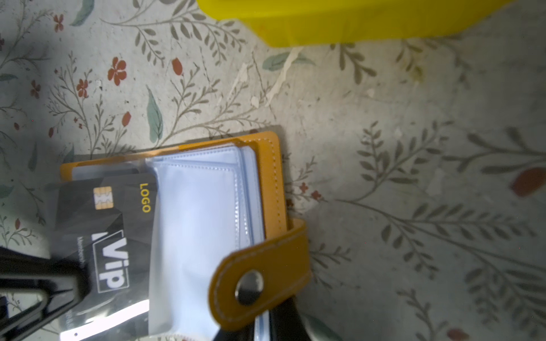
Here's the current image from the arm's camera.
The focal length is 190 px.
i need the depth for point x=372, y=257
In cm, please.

Point x=372, y=257 sits about 8.3 cm away.

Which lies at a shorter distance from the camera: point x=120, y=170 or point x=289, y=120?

Closer: point x=289, y=120

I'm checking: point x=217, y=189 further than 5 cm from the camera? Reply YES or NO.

YES.

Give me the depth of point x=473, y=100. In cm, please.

6.9 cm, roughly.

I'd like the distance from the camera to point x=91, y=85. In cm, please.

It's roughly 13.2 cm from the lens.

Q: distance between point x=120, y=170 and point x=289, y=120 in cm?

Estimated: 10.4 cm.

